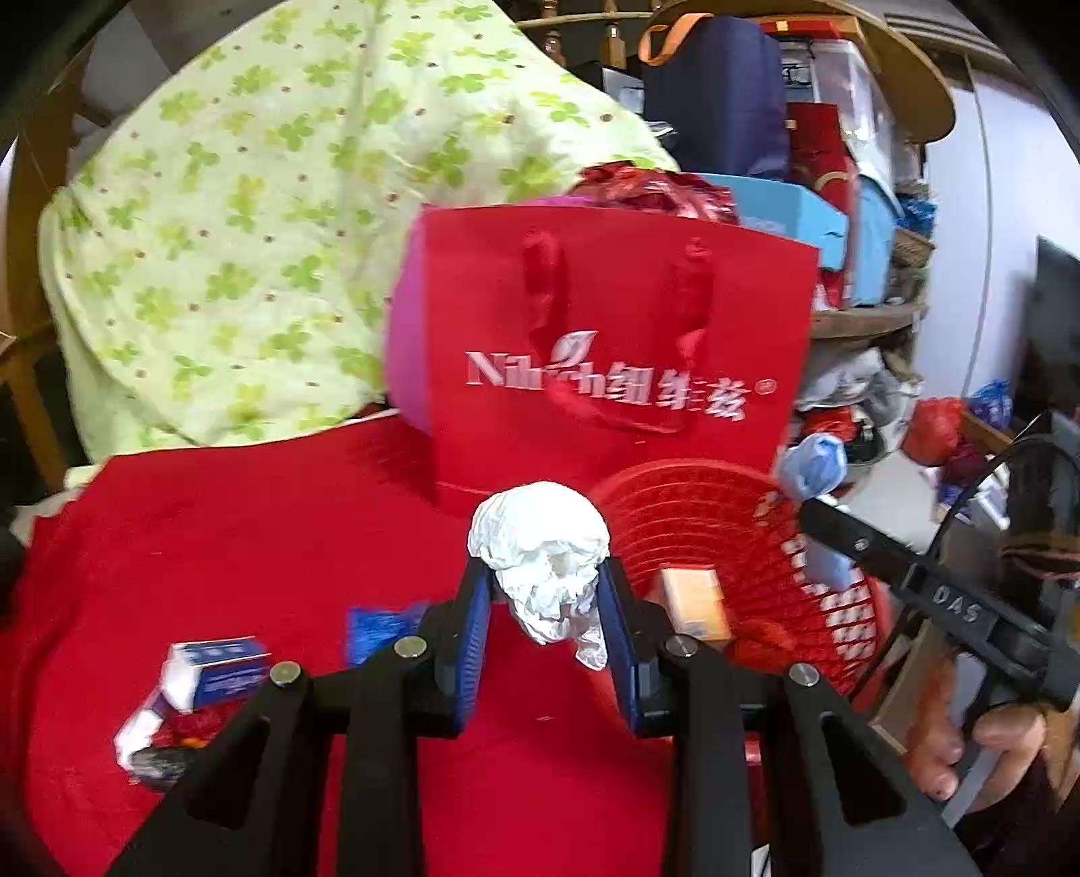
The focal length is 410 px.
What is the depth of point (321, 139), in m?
0.629
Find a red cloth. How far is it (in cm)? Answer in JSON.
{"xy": [264, 540], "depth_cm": 42.9}
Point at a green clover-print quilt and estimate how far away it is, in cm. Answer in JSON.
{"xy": [223, 253], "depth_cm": 63.1}
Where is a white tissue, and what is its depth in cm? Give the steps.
Position in the image: (541, 537)
Endpoints: (510, 608), (609, 538)
Apparent size = √((609 − 510)² + (608 − 538)²) = 121 px
Physical size ≈ 3.5 cm
Distance from the camera = focal length × physical size / apparent size = 410 × 3.5 / 121 = 11.9 cm
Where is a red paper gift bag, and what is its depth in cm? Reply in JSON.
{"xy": [594, 342], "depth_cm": 29.1}
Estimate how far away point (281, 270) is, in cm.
72.2
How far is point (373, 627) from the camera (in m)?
0.271
